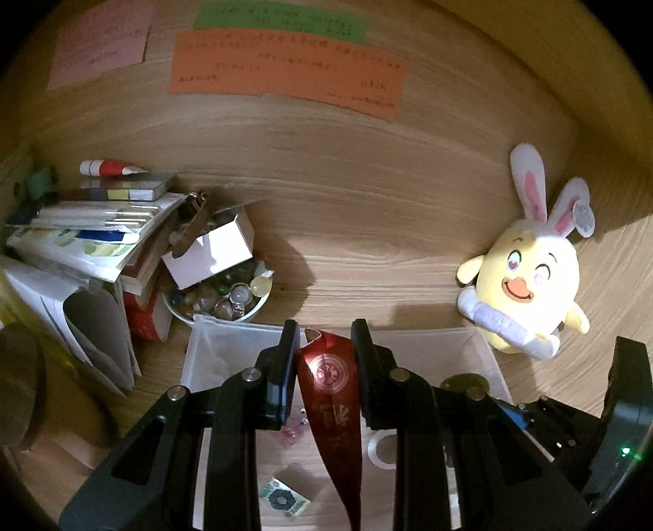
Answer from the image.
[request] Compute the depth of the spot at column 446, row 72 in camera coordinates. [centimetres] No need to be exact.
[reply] 17
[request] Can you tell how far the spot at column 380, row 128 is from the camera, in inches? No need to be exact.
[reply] 8
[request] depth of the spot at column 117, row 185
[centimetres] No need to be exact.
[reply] 16
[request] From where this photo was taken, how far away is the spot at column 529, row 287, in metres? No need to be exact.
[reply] 0.23
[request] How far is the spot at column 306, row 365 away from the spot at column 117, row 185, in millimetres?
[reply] 221
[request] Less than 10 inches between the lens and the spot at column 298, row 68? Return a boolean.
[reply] True
